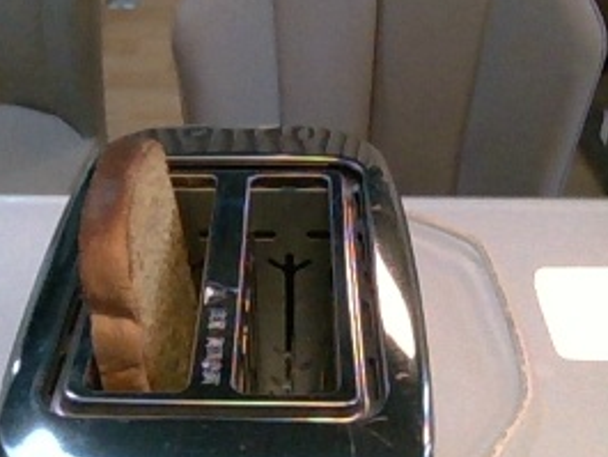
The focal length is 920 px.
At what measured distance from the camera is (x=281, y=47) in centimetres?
110.1

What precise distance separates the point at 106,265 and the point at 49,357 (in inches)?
1.62

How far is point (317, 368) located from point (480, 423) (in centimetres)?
14.4

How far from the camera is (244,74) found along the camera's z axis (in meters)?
1.071

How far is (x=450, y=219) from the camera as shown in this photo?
74.5 cm

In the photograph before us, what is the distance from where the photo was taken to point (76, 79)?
4.612 feet

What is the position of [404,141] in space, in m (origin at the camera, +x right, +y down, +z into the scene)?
(0.129, -0.113, 1.190)

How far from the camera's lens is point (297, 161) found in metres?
0.436

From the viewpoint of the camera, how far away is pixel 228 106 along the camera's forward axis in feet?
3.483

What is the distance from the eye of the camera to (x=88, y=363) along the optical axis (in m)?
0.326

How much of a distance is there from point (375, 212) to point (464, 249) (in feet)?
1.052

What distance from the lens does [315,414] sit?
305 millimetres

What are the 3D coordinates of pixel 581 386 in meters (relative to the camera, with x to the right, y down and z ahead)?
(0.175, 0.100, 0.591)

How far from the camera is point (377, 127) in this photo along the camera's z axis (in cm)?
118.9

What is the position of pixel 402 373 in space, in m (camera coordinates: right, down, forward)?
(0.034, 0.051, 0.324)
